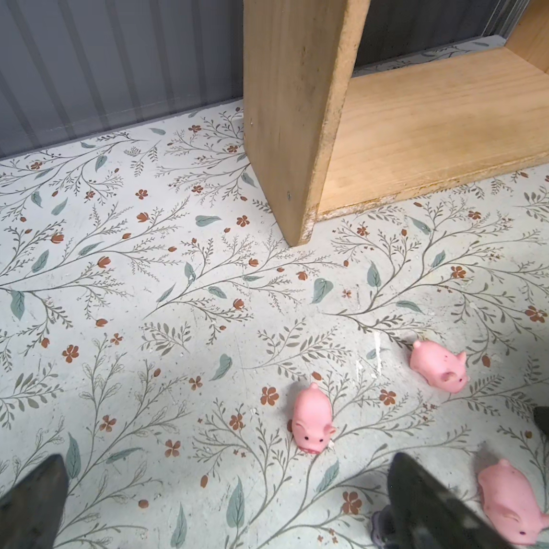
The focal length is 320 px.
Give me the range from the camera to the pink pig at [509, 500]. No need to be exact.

23 centimeters

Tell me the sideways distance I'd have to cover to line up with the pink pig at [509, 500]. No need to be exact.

20 centimeters right

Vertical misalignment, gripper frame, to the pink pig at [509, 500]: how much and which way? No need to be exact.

14 centimeters down

